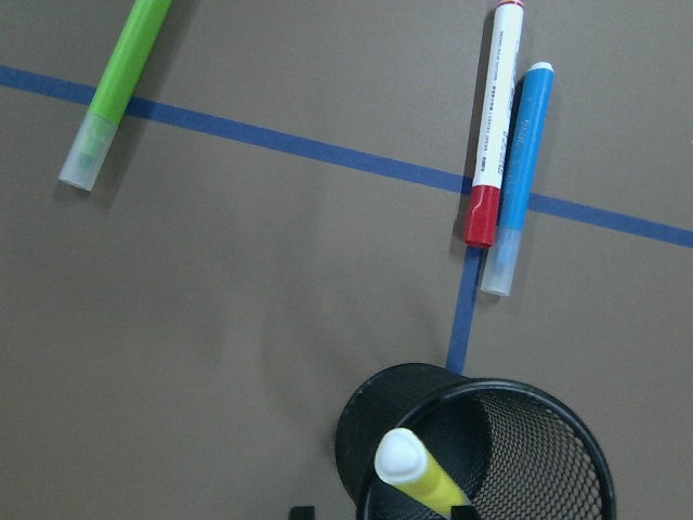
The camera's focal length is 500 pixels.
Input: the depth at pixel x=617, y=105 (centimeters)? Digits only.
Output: 29.8
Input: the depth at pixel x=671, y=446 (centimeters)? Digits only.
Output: 28.1
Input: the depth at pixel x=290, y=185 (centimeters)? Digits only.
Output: 26.6
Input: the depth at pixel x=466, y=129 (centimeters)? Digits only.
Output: 28.3
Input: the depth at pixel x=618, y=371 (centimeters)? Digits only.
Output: 28.1
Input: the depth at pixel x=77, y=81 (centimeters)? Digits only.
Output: 25.7
